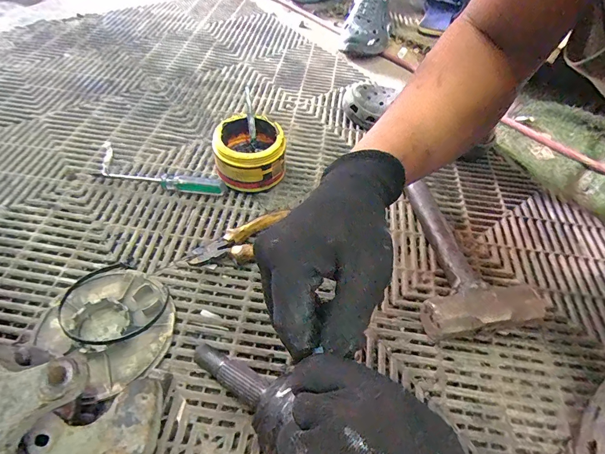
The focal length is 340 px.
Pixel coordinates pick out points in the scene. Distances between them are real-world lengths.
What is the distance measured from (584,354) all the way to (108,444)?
1.556ft

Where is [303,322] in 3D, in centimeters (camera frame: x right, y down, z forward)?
(0.0, 5.7, 20.4)

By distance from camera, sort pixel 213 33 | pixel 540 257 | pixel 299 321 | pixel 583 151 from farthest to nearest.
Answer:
pixel 213 33
pixel 583 151
pixel 540 257
pixel 299 321

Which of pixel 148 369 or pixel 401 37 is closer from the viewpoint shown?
pixel 148 369

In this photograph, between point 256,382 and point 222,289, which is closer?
point 256,382

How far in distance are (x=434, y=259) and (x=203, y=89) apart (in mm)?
524

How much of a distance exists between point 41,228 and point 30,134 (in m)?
0.19

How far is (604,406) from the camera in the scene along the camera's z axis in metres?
0.33

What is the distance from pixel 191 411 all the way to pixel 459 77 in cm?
38.4

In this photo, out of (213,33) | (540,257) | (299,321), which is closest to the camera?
(299,321)

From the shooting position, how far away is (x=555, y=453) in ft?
1.09

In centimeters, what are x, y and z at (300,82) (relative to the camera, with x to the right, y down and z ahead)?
(-0.4, -29.8, 70.8)

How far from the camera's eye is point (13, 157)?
491 mm

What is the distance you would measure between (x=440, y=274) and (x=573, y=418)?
0.19m

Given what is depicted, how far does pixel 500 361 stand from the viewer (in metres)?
0.38

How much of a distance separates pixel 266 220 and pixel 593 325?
1.359 ft

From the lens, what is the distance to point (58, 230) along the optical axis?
0.44 meters

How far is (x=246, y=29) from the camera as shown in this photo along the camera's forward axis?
0.82m

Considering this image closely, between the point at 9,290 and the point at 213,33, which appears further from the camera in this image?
the point at 213,33

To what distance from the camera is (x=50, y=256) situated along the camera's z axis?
415mm

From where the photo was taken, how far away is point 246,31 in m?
0.82

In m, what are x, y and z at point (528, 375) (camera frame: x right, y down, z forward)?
(0.245, 0.161, 0.373)

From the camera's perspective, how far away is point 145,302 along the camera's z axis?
385 millimetres
